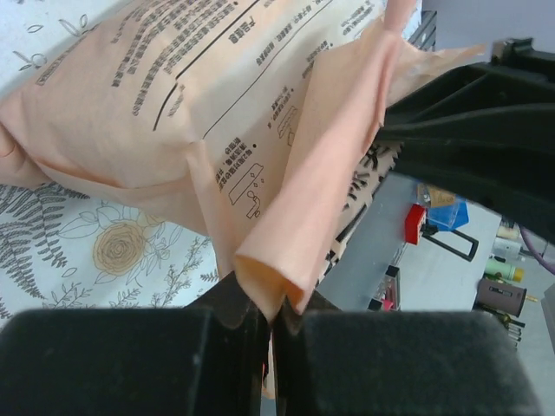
### depth of the spot at pixel (504, 208)
[centimeters] Format: JSON
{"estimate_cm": 16.8}

### depth of the spot at pixel (80, 46)
[centimeters] Format: JSON
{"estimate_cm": 16.8}

### depth of the spot at pixel (75, 184)
[centimeters] Format: JSON
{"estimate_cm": 17.0}

